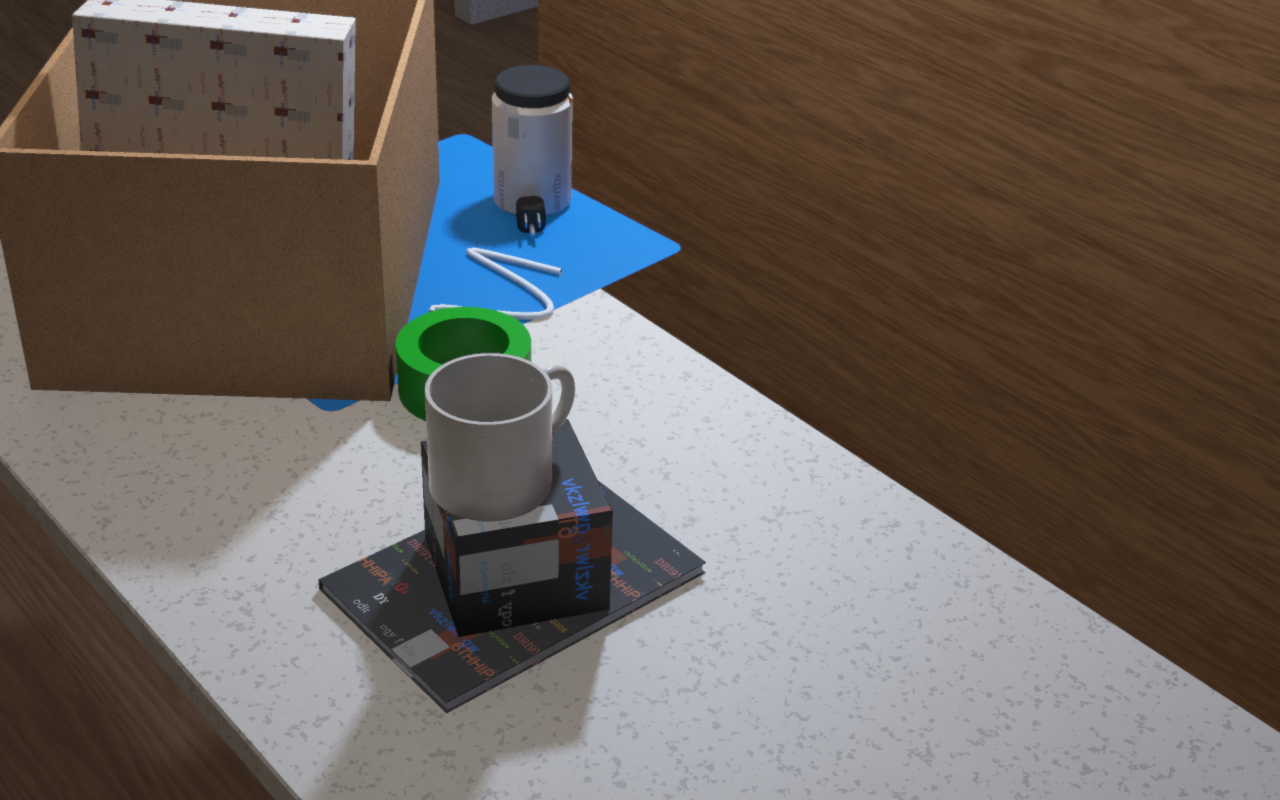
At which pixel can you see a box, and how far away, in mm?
(526, 551), 1155 mm

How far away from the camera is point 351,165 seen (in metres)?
1.306

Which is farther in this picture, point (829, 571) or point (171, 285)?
point (171, 285)

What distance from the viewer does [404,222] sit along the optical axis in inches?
58.43

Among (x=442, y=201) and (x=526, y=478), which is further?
(x=442, y=201)

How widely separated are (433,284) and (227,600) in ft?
1.503

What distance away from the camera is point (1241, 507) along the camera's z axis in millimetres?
1536

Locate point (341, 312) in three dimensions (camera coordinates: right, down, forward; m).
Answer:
(-0.242, -0.071, 1.381)

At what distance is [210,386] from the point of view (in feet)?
4.668

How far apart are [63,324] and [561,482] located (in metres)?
0.479

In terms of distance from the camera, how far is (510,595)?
1172 mm

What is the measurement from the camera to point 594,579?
1188mm

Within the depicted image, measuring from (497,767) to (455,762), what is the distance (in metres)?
0.027

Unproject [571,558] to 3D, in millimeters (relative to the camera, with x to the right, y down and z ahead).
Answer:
(-47, 109, 1171)

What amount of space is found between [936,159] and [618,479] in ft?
1.765

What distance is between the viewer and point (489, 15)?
4093 mm

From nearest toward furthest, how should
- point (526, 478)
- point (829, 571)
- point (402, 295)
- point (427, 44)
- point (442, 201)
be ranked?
1. point (526, 478)
2. point (829, 571)
3. point (402, 295)
4. point (427, 44)
5. point (442, 201)

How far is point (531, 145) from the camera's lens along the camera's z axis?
5.409 ft

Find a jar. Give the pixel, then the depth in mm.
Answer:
(532,137), 1644 mm
